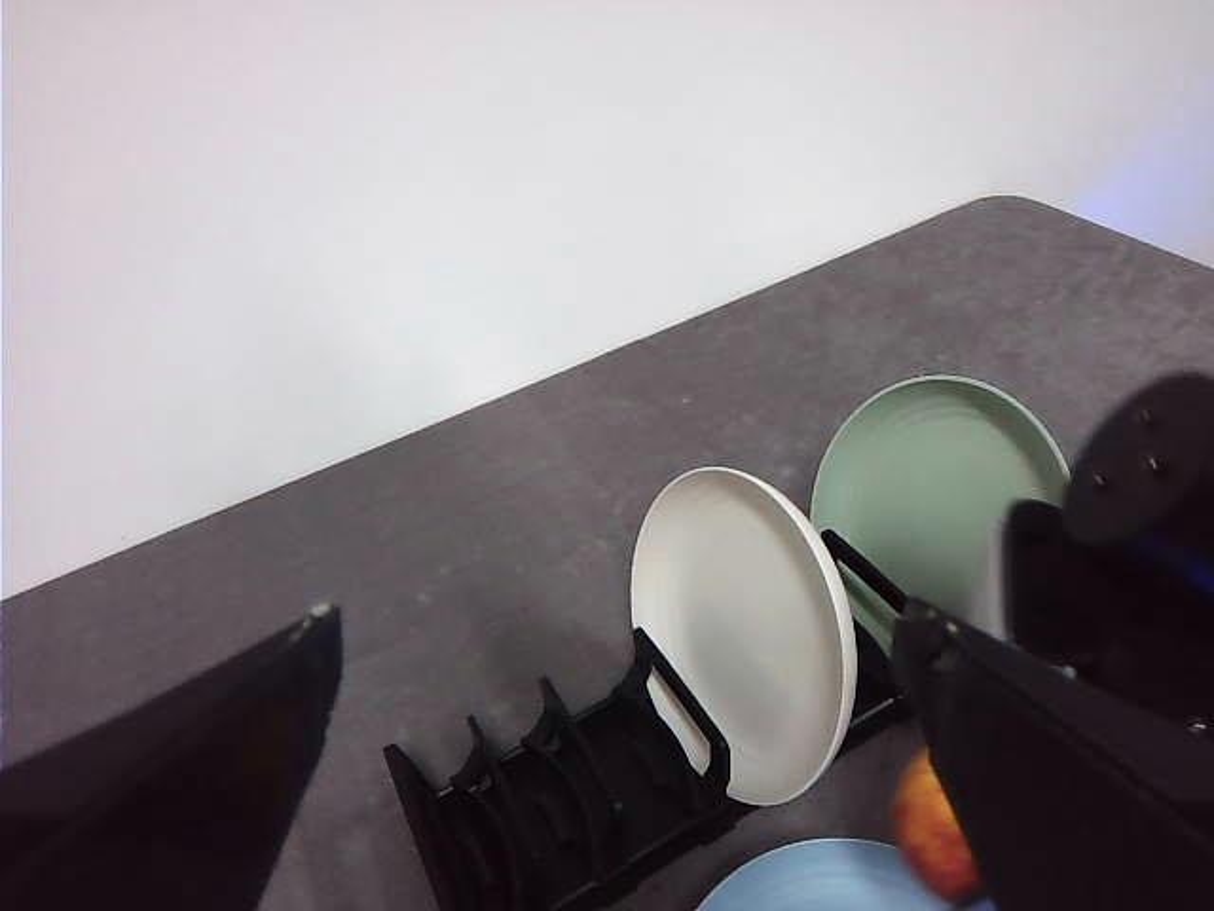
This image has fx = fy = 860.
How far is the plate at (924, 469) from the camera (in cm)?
58.4
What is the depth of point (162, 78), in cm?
63.6
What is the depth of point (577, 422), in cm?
88.3
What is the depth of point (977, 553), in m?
0.566
